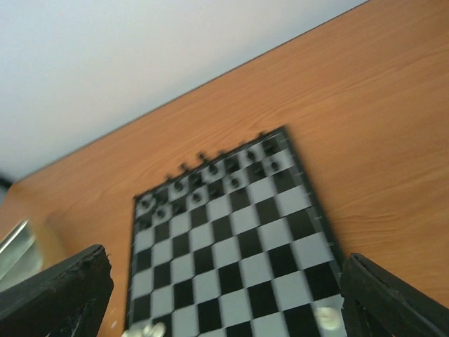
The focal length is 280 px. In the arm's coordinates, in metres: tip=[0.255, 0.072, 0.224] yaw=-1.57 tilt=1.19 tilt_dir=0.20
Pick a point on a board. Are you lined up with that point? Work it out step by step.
Board: pixel (237, 255)
Spot straight below the gripper: (337, 333)
Offset right in the picture ≈ -0.091 m
Offset up in the picture ≈ 0.082 m
Picture right, in the arm's axes = (cos(yaw), sin(yaw)) = (cos(-1.57), sin(-1.57)) = (0.001, -1.000)
Picture up, in the arm's axes = (-sin(yaw), cos(yaw)) = (1.000, 0.001)
Move = offset right · picture right + offset up · picture up = -0.091 · (0.001, -1.000) + 0.082 · (1.000, 0.001) = (0.082, 0.091) m
Target = tip + move = (0.255, 0.072) + (0.082, 0.091) = (0.337, 0.163) m
Distance to move = √(0.082² + 0.091²) = 0.122 m
Lined up (within 0.02 m)? 0.122 ≥ 0.02, so no
